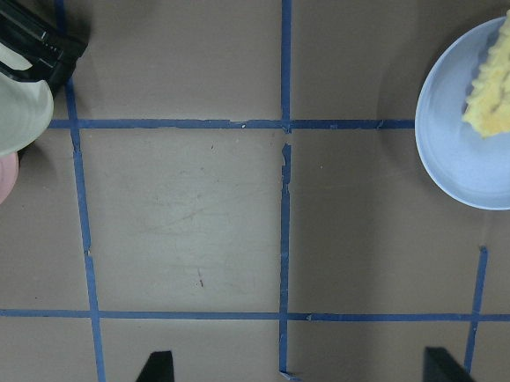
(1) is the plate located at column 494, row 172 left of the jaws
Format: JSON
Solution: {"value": false}
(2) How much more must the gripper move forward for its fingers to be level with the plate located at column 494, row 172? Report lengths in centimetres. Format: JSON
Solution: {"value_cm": 31.3}
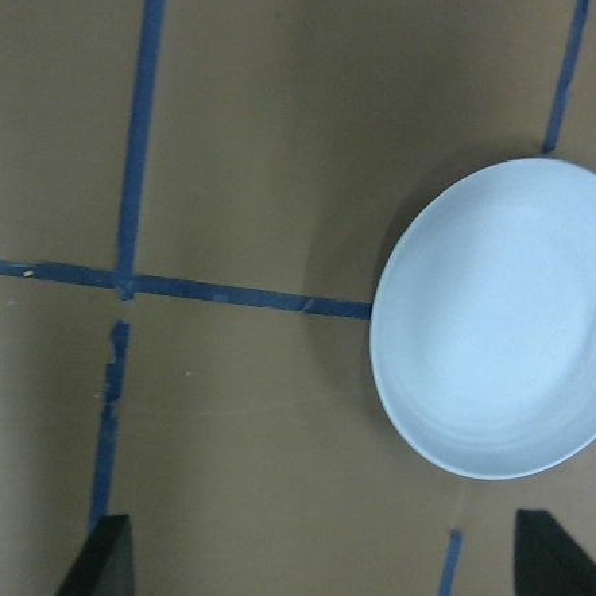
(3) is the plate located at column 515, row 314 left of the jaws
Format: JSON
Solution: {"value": false}
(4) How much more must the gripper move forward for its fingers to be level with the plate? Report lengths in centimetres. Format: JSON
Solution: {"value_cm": 25.1}
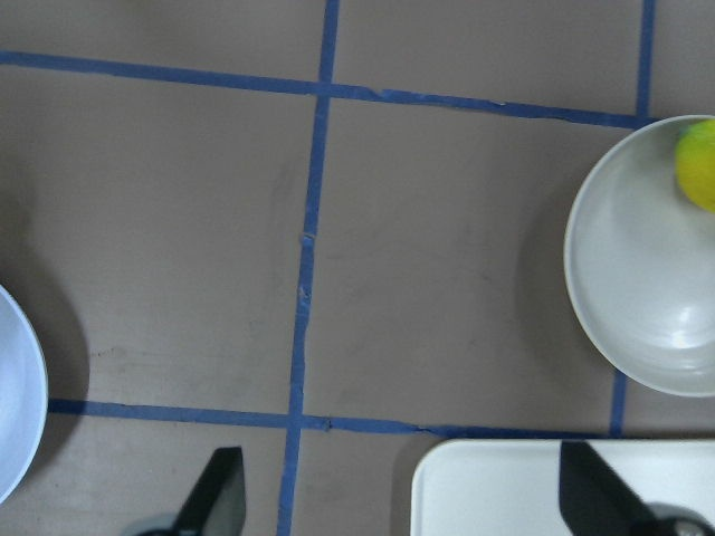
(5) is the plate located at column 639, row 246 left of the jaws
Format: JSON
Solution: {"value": false}
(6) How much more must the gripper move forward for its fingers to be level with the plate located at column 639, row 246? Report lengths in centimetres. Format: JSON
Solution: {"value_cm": 23.0}
